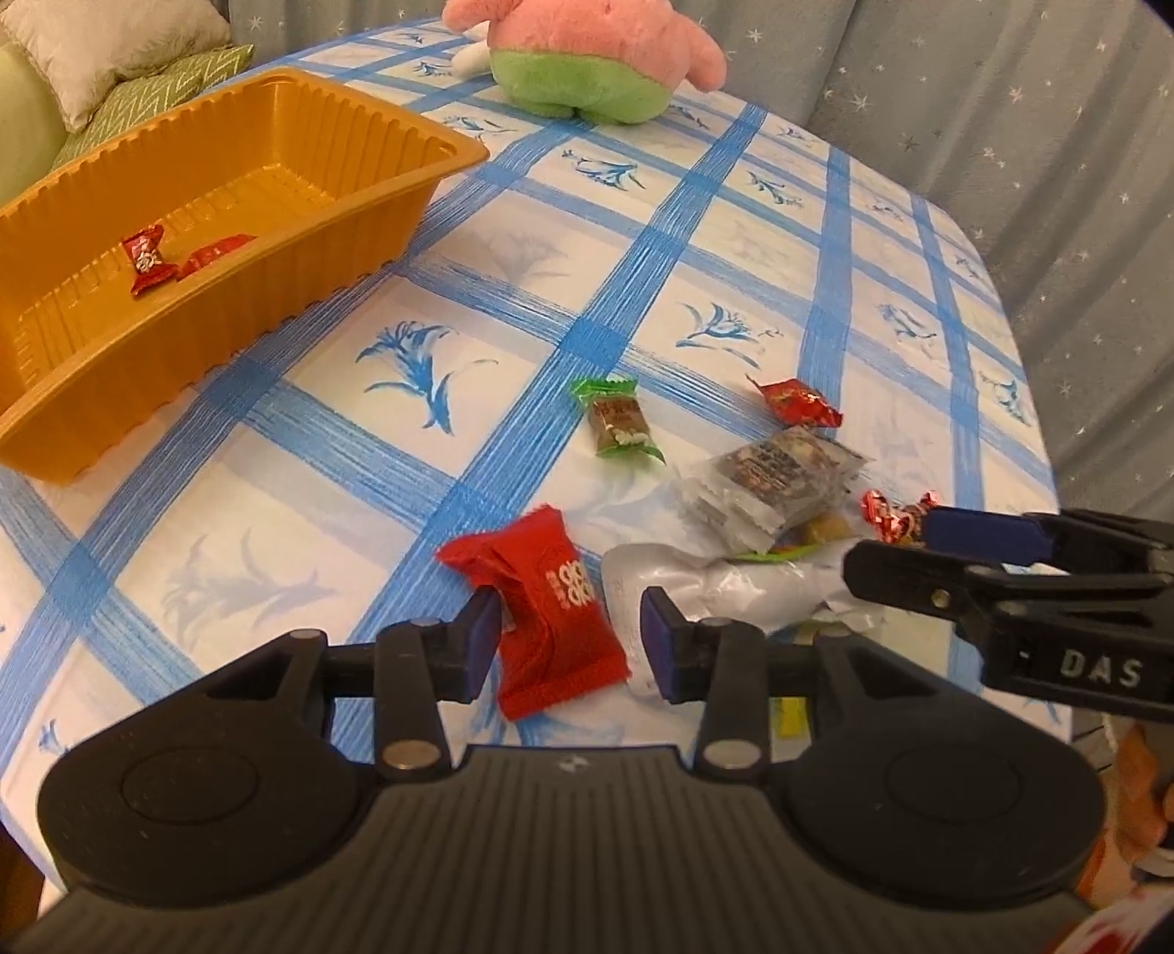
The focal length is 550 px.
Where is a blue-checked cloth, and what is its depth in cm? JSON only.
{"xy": [706, 246], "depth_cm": 32.8}
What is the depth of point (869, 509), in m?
0.226
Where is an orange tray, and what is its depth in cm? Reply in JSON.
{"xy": [323, 170], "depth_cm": 27.9}
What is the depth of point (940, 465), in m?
0.270
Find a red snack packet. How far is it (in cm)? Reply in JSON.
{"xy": [560, 650], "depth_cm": 15.9}
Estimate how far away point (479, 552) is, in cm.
16.9
